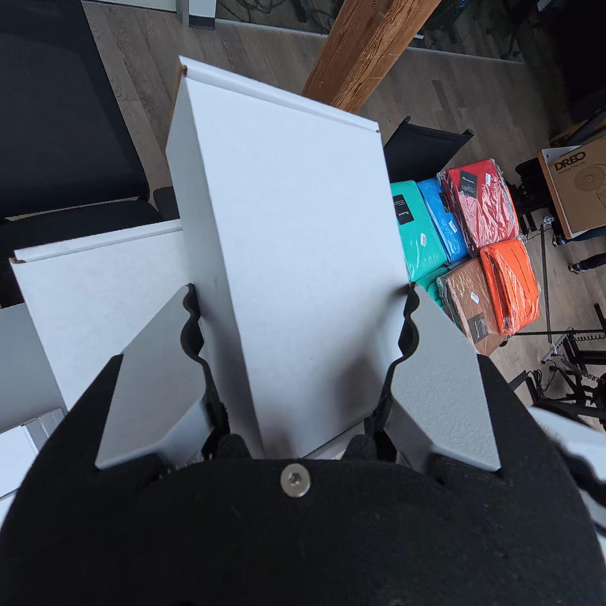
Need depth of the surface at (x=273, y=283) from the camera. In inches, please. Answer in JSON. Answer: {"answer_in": 4.1}
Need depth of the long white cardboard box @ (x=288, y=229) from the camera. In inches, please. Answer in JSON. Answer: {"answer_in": 4.4}
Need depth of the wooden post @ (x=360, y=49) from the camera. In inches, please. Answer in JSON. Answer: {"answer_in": 31.4}
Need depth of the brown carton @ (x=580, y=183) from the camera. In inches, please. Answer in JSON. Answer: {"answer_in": 75.8}
